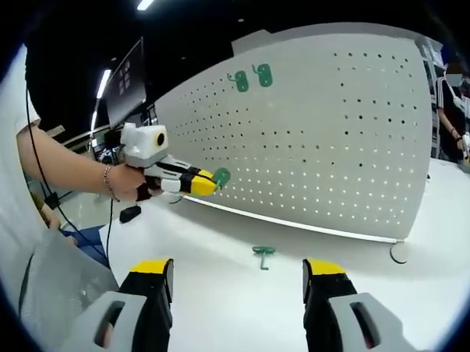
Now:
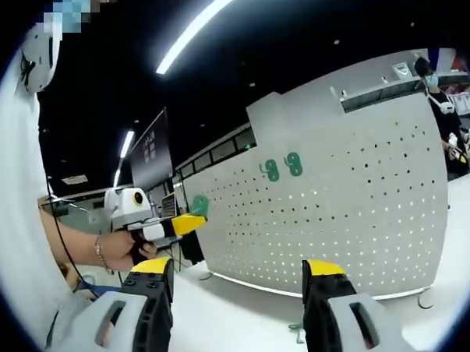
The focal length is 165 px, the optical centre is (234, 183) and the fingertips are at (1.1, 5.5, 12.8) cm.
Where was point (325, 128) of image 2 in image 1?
[301, 44]
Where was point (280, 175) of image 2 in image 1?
[250, 86]
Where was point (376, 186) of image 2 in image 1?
[352, 107]
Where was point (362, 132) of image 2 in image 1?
[342, 54]
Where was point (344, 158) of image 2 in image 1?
[320, 74]
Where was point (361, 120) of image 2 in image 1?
[342, 42]
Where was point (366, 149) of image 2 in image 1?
[344, 70]
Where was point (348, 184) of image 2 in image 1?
[321, 100]
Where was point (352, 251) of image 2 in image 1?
[321, 186]
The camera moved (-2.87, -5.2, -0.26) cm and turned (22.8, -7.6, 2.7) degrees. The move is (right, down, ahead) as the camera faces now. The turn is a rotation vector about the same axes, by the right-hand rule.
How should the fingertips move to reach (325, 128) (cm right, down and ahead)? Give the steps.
Match in image 1: (301, 44)
Lens distortion: noticeable, but triangulation still works here
Without the rotation = (301, 44) rotated by (-22.8, 7.6, -2.7) degrees = (306, 125)
Shift in x = 306 - 325 = -19 px
Pixels from centre = 306 - 234 = 72 px
Depth = (focal length * move right - pixels from centre * move ahead) / shift = (165 * (-2.87) - 72 * (-0.26)) / (-19) = (-473.55 - (-18.72)) / (-19) = -454.83 / (-19) = 23.9 cm
Right of the camera ~ 15.4 cm
Down from the camera ~ -9.5 cm
From the fingertips = (right, down, depth) - fingertips = (15.4, -9.5, 23.9) - (1.1, 5.5, 12.8) = (14.3, -15.0, 11.1) cm
Would the fingertips close on that exact spot? no
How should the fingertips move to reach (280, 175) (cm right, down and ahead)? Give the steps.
Match in image 1: (250, 86)
Lens distortion: too large to triangulate
Estimated depth ~ 31.7 cm
Right of the camera ~ 9.1 cm
Down from the camera ~ -1.6 cm
From the fingertips = (right, down, depth) - fingertips = (9.1, -1.6, 31.7) - (1.1, 5.5, 12.8) = (8.0, -7.1, 18.9) cm
Would the fingertips close on that exact spot? no
